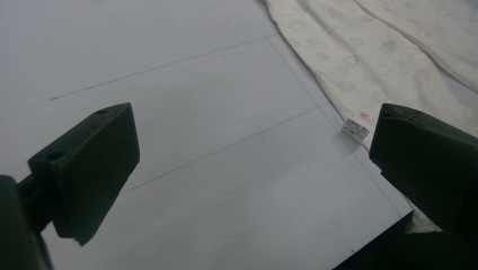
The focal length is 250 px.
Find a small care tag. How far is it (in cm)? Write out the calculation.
Pixel: (354, 132)
Opposite edges: (344, 122), (364, 137)
Size in pixels = √((364 - 344)² + (137 - 122)²) = 25 px
True size ≈ 1.9 cm
Depth = focal length · true size / size in pixels = 250 · 1.9 / 25 = 19.0 cm
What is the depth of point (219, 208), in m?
0.17
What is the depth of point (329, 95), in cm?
22.3
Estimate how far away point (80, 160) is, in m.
0.06
